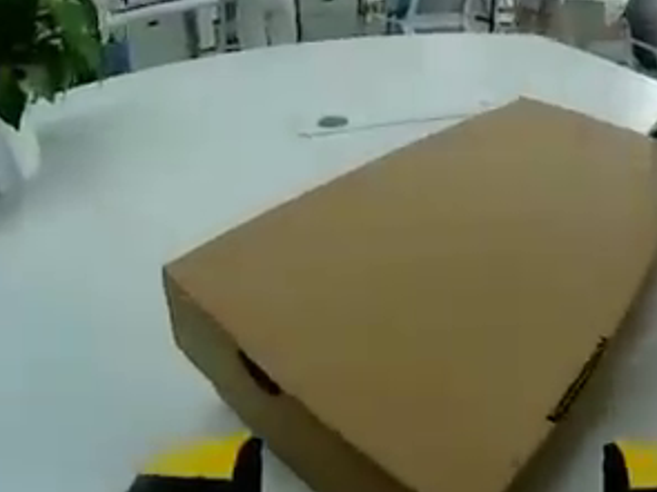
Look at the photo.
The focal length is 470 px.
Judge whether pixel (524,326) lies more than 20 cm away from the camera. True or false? false
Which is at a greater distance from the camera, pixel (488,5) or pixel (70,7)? pixel (488,5)
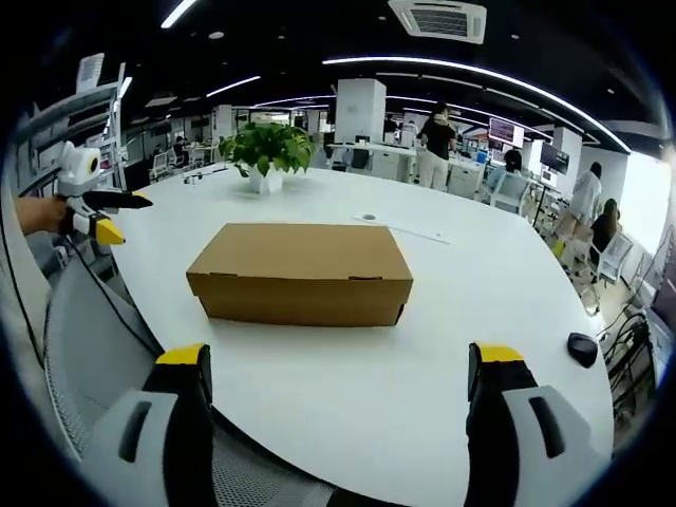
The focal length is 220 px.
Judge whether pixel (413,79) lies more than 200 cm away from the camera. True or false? true
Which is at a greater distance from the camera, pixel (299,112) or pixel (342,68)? pixel (299,112)
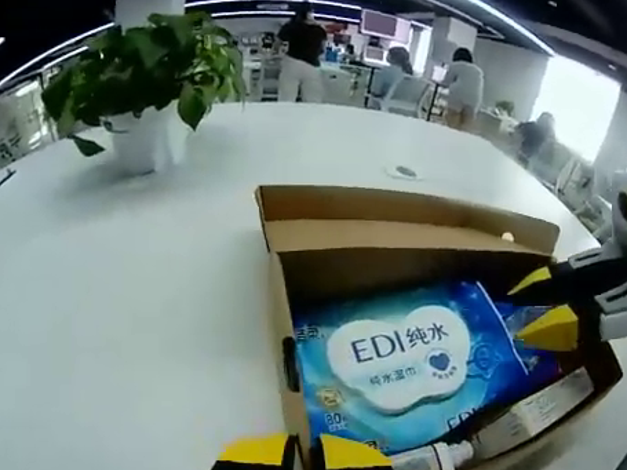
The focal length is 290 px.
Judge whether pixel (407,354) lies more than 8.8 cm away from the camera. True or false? true
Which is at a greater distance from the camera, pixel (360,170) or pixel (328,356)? pixel (360,170)
